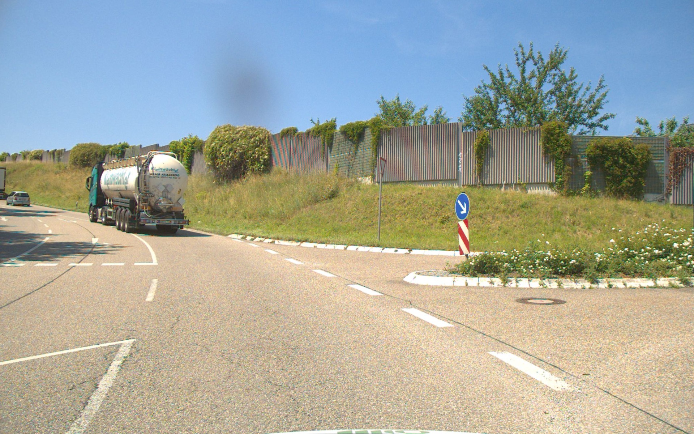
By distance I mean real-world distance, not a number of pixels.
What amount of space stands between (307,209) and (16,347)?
2490 centimetres

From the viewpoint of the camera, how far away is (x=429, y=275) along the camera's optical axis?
1240 centimetres

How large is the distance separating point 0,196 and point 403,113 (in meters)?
60.3

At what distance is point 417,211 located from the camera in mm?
27362

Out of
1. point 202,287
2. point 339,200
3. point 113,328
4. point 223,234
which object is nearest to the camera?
point 113,328

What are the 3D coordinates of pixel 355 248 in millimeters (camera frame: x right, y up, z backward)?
(96, -1173, -20482)

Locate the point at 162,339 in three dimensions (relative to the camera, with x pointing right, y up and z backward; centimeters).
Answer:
(-228, -144, -699)

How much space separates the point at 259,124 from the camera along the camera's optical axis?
4565 cm

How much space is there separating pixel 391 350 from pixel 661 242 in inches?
394

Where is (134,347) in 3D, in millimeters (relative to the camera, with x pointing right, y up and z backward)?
(-2448, -1435, -6545)

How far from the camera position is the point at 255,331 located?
7.47 metres

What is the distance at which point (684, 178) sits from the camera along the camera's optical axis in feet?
91.1

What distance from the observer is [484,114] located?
30.7 metres

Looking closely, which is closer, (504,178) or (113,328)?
(113,328)

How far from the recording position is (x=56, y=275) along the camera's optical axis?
12.9 m

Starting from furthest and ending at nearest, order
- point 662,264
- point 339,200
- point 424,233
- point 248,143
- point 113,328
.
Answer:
1. point 248,143
2. point 339,200
3. point 424,233
4. point 662,264
5. point 113,328

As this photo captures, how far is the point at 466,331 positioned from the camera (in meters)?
7.63

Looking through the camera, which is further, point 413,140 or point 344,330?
point 413,140

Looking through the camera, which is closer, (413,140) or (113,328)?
(113,328)

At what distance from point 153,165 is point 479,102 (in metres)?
18.3

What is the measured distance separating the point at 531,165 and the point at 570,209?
3.54 meters

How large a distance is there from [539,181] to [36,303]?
24059 mm

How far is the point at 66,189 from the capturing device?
7118 centimetres
